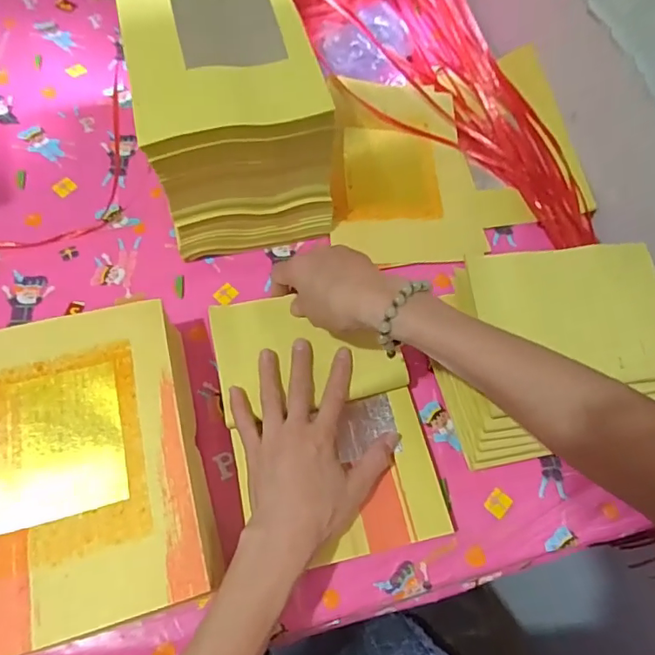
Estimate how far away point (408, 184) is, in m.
0.536
